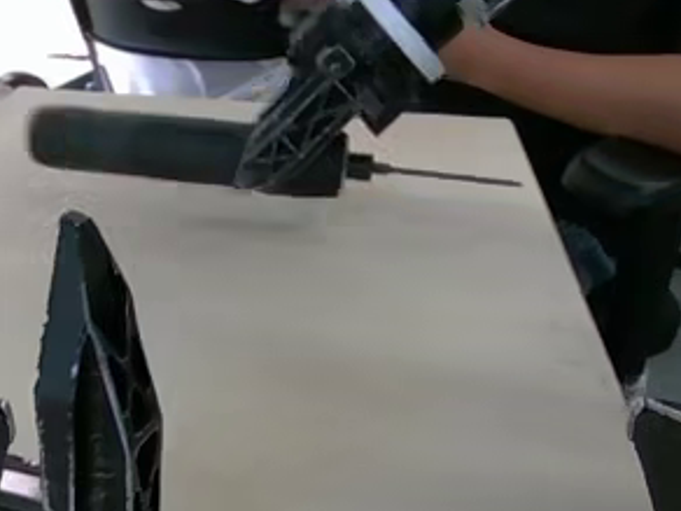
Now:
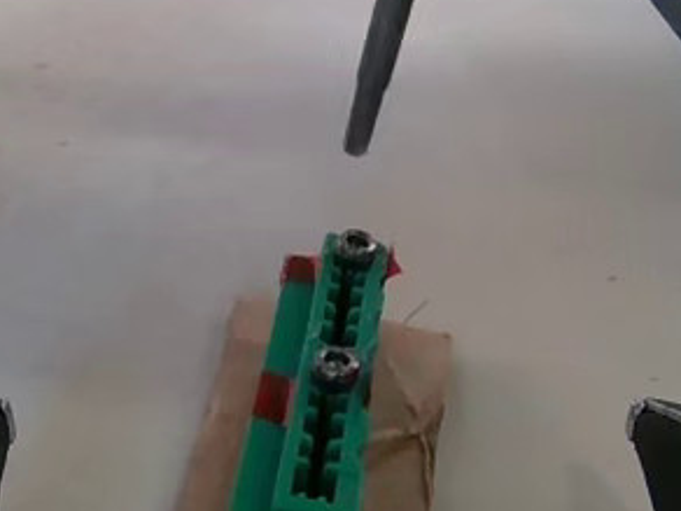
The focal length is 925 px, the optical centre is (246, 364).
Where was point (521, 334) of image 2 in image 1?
out of view
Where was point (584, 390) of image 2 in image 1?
out of view
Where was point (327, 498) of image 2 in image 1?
out of view
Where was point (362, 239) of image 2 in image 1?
out of view
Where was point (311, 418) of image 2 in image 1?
out of view
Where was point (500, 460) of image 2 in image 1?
out of view
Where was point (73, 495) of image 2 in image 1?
out of view
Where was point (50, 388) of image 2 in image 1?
out of view
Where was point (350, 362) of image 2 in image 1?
out of view
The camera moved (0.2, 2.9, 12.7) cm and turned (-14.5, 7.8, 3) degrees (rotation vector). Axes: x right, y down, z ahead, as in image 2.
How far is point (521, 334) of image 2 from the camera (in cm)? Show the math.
Match in image 1: out of view, so can't triangulate
Estimated depth ~ 13.1 cm
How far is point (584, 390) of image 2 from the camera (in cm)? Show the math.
Match in image 1: out of view, so can't triangulate
Estimated depth ~ 12.4 cm
